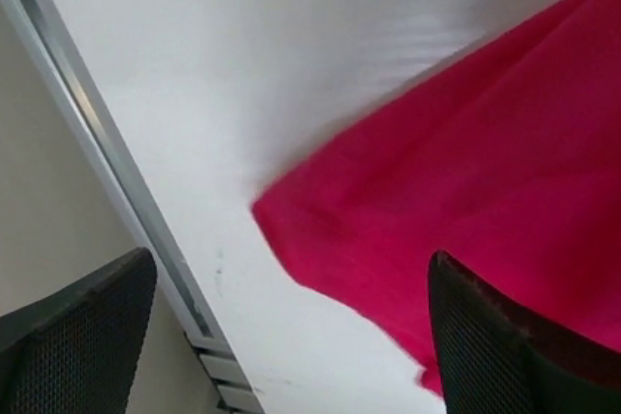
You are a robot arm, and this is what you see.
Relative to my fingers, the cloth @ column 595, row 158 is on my right.
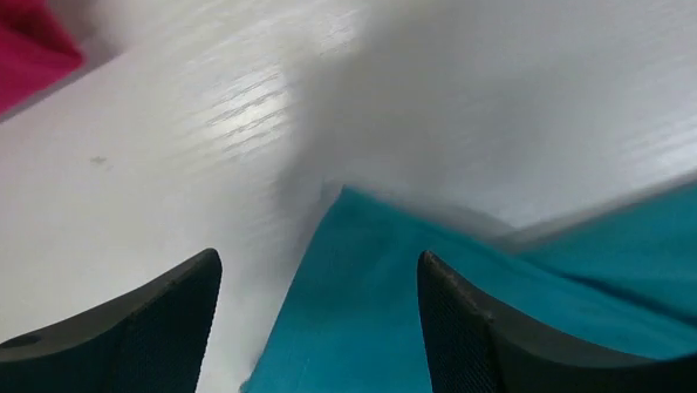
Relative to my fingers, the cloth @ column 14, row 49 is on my left.
